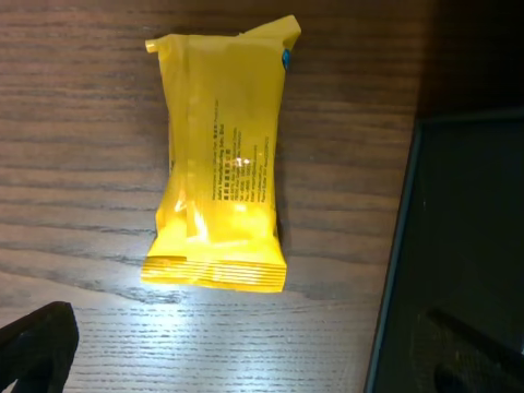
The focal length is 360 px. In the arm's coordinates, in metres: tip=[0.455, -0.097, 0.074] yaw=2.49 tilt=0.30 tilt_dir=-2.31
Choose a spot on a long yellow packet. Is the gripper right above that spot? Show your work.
Long yellow packet: pixel (215, 247)
Spot straight below the gripper: (236, 254)
Offset right in the picture ~ -0.009 m
Offset up in the picture ~ 0.003 m
Picture right, in the arm's axes = (cos(yaw), sin(yaw)) = (cos(2.49), sin(2.49)) = (-0.795, 0.606)
Picture up, in the arm's axes = (-sin(yaw), cos(yaw)) = (-0.606, -0.795)
Move = offset right * picture right + offset up * picture up = -0.009 * (-0.795, 0.606) + 0.003 * (-0.606, -0.795) = (0.005, -0.008) m
Target = tip + move = (0.455, -0.097) + (0.005, -0.008) = (0.460, -0.105) m
Length of the move = sqrt(0.005**2 + (-0.008)**2) = 0.009 m
Lined up (within 0.02 m)? 0.009 < 0.02, so yes
